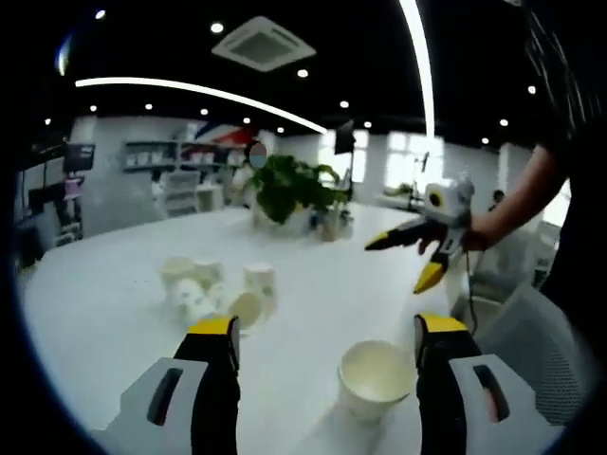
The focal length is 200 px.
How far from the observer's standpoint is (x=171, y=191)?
1626 millimetres

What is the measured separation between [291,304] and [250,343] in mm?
122

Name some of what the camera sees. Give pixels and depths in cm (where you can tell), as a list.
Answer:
- single upright white paper cup (376, 377): 13.9 cm
- smooth white table (104, 303)

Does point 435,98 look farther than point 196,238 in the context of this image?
Yes

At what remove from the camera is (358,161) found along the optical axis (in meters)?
5.283

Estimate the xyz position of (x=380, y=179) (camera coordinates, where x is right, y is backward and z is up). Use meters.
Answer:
(1.564, -5.088, 1.369)

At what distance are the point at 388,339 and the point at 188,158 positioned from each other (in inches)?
207.70

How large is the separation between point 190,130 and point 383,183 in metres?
5.218

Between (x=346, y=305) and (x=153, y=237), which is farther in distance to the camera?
(x=153, y=237)

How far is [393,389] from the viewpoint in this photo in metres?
0.124

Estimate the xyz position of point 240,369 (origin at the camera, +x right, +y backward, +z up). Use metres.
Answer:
(-0.105, -0.199, -0.178)

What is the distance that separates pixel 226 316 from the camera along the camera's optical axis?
0.787ft

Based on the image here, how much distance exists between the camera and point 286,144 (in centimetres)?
601.1

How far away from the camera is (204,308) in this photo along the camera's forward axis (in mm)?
235

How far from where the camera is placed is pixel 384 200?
10.492 feet

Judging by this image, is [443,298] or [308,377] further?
[443,298]

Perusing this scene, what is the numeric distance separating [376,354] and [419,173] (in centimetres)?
312.0

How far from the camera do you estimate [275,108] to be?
12.682ft
